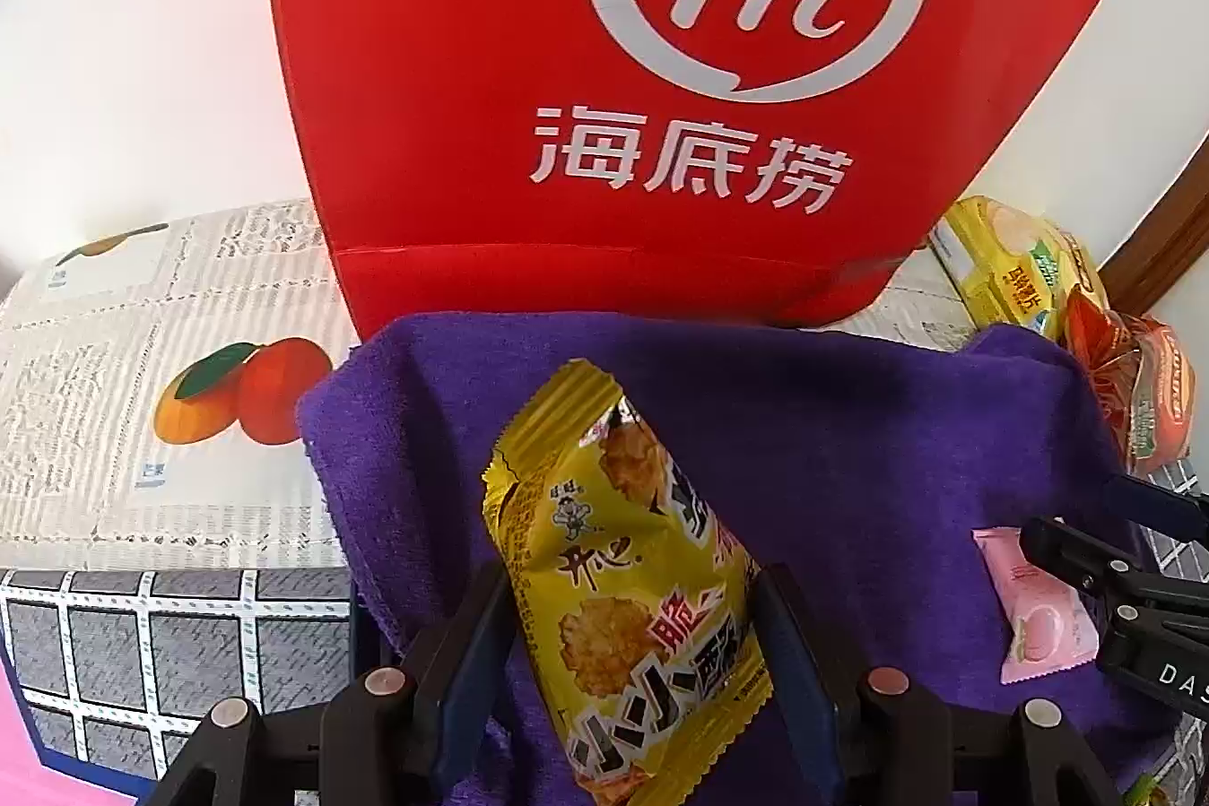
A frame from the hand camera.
**Judging by the photo, is the yellow snack packet at pixel column 631, row 582 more to the left or more to the right than the purple towel at pixel column 856, row 461?**
Left.

**Considering only horizontal position, should the pink candy packet at pixel column 1055, row 635 be moved right or left to be centred in the frame?**
Left.

**Does moving the yellow snack packet at pixel column 631, row 582 to where the purple towel at pixel column 856, row 461 is mean moving it farther from the camera or closer to the camera?**
Farther.

**Which way, closer to the camera or farther from it, must the red paper bag at pixel column 700, row 65 be carried to arrive at the purple towel at pixel column 856, row 461?**
Farther.

